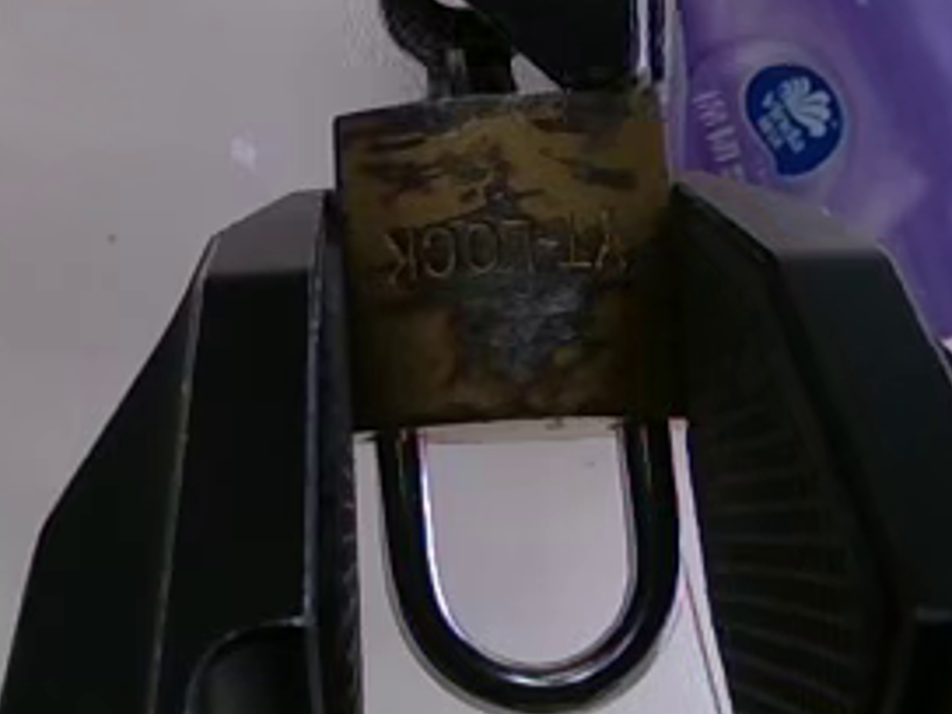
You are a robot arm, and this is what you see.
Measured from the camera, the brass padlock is 9.7 centimeters away.
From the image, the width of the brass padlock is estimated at 2.2 centimeters.
